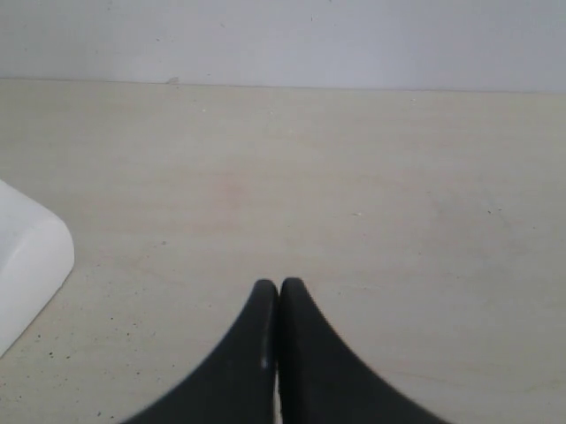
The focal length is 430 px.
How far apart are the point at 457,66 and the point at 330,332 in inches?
23.70

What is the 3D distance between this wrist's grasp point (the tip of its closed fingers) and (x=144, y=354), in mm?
204

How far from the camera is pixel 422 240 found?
0.373m

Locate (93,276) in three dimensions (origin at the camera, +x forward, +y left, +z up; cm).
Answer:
(34.3, 14.8, -6.6)

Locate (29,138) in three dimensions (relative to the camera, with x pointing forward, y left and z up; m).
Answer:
(0.525, 0.301, 0.065)

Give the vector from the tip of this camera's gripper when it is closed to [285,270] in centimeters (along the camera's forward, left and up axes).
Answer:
(22.7, -0.3, -3.0)

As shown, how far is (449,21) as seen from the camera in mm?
572

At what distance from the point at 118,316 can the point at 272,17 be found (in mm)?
446

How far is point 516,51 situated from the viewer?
1.919ft

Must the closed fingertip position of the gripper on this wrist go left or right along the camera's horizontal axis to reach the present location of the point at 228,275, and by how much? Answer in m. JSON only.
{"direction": "left", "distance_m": 0.042}

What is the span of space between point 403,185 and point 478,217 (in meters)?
0.075

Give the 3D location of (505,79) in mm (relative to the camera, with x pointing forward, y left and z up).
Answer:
(610, -309, 157)

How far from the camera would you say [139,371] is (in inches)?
10.98

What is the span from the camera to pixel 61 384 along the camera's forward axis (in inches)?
10.71

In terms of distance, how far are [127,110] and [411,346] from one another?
1.531 ft

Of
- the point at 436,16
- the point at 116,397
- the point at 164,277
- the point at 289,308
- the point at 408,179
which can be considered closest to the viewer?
the point at 289,308

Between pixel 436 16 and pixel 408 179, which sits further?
pixel 436 16

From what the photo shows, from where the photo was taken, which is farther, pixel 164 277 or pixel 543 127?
pixel 543 127

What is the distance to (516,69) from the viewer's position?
599mm

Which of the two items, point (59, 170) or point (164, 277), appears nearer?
point (164, 277)

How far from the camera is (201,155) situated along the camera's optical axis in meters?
0.491

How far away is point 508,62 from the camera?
59.4 centimetres

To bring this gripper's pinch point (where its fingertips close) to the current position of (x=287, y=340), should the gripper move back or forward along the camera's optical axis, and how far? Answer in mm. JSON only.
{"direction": "back", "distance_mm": 30}

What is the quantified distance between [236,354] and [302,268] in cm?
27.1

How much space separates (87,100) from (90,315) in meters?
0.394

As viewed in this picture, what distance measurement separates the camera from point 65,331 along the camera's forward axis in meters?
0.303

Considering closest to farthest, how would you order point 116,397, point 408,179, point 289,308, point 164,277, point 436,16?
1. point 289,308
2. point 116,397
3. point 164,277
4. point 408,179
5. point 436,16
